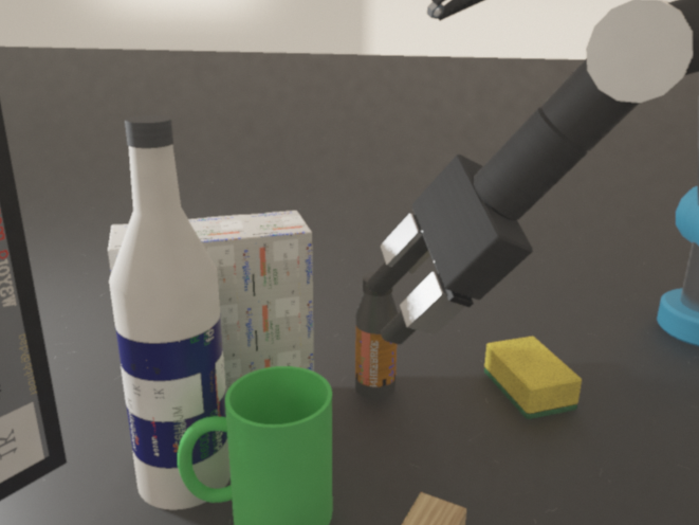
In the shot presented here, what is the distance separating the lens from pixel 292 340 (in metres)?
0.581

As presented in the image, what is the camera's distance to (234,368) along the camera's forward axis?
0.575 meters

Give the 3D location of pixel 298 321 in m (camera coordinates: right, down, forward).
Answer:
(-0.045, 0.052, 0.576)

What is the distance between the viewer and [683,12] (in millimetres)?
372

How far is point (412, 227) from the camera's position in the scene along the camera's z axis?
534 millimetres

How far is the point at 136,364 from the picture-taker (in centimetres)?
47.0

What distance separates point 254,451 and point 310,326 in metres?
0.155

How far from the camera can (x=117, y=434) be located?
60.4 cm

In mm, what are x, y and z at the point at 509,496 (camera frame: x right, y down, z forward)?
(132, 193, 527)

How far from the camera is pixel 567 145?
16.85 inches

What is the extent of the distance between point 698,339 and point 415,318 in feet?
1.453

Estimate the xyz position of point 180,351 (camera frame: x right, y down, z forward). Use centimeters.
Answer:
(-12.1, 6.4, 46.7)

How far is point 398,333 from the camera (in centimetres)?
52.9

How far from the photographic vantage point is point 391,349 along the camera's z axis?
0.639 meters
